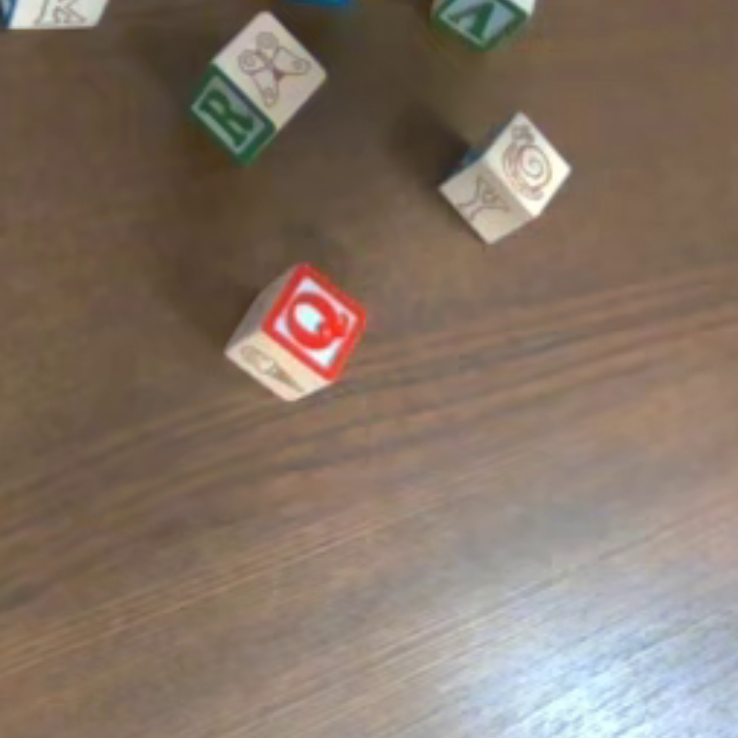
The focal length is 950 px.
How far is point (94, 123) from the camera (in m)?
0.31
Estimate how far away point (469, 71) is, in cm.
38.4
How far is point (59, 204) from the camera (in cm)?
30.4
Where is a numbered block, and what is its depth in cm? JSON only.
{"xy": [294, 338], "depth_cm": 29.9}
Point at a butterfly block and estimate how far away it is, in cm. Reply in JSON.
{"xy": [509, 178], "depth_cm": 34.6}
